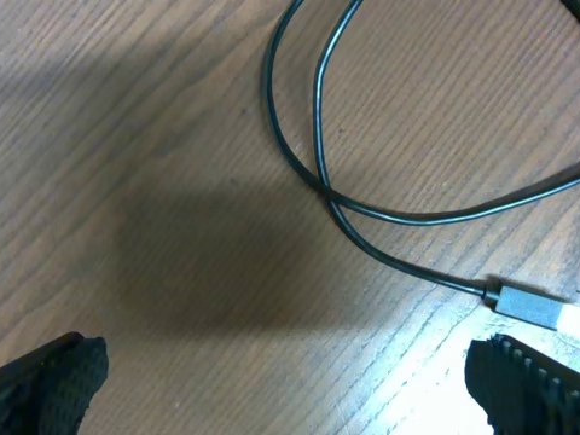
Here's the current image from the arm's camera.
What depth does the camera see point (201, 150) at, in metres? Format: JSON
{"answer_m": 0.21}
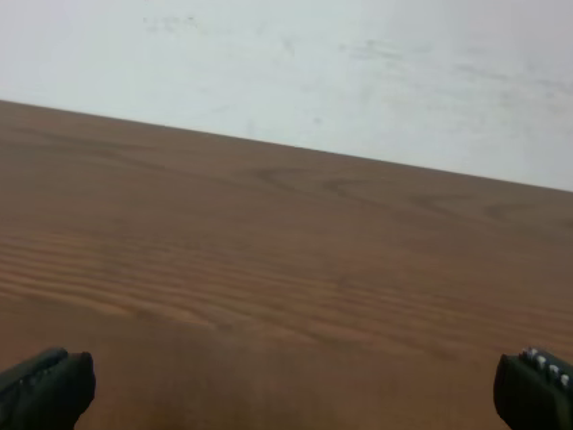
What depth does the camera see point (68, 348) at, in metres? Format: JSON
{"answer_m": 0.29}
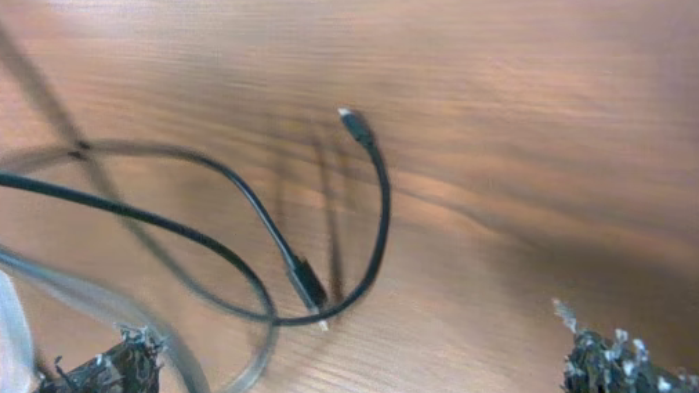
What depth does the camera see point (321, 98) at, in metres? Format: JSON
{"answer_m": 0.34}
